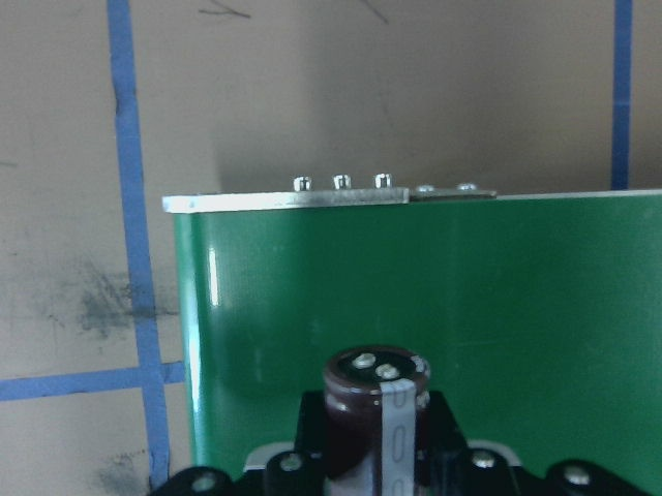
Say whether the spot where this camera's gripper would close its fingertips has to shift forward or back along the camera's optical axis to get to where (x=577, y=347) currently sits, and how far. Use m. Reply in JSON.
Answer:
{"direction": "forward", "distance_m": 0.025}

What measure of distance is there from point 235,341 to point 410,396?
0.067 m

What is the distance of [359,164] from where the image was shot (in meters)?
0.232

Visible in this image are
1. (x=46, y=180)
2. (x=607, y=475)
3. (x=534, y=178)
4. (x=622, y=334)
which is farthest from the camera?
(x=534, y=178)

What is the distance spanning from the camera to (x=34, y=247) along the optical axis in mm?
218

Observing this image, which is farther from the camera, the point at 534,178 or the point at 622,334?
the point at 534,178

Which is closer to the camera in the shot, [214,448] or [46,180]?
[214,448]

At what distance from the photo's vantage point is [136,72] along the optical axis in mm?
215

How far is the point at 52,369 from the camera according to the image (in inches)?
8.83

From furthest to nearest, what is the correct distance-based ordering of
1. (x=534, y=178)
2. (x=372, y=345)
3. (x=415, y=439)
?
(x=534, y=178), (x=372, y=345), (x=415, y=439)

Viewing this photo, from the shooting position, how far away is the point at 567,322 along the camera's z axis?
0.184 metres

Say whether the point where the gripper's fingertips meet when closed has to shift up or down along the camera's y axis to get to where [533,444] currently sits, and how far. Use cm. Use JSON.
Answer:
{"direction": "down", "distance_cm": 1.9}

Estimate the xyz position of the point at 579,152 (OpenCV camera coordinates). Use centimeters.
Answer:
(12.6, -4.9, 24.6)

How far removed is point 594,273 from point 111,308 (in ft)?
0.687

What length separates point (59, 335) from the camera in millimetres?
223

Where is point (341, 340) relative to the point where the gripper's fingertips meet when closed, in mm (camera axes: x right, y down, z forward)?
(-10, -25, 13)

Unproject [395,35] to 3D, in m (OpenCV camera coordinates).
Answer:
(0.029, -0.101, 0.228)

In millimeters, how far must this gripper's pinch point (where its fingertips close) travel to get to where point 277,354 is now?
39

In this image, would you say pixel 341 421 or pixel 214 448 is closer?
pixel 341 421

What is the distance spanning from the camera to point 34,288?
0.219 meters

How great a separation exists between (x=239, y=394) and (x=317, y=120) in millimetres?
129

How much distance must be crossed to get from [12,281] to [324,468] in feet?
0.576

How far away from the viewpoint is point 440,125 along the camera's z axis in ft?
0.772

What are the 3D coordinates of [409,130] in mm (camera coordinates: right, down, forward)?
(36, -57, 234)

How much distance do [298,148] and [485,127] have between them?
3.70 inches

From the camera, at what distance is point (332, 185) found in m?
0.232

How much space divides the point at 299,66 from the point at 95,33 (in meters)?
0.091
